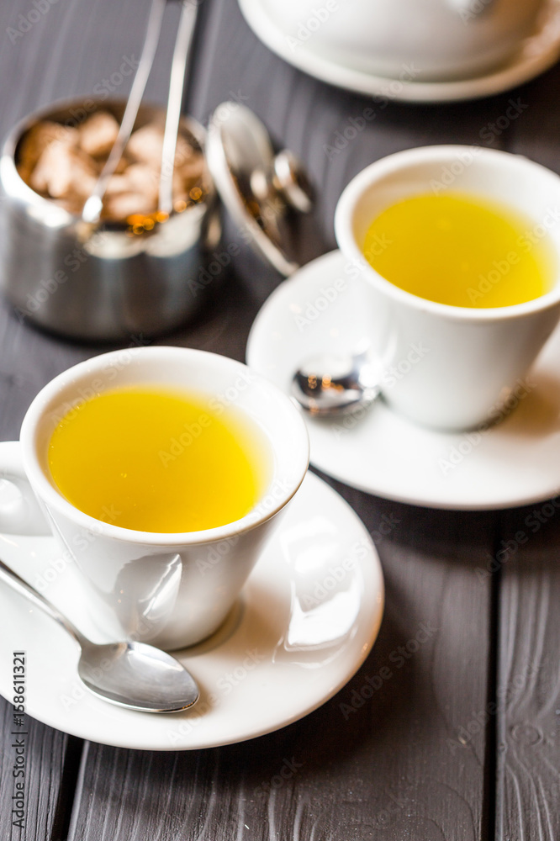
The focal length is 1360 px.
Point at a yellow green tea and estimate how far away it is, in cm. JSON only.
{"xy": [159, 460], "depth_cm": 43.9}
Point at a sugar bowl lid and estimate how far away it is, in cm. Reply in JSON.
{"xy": [256, 182], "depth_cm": 58.1}
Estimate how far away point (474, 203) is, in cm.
53.0
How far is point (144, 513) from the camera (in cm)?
43.0
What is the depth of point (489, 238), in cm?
52.7
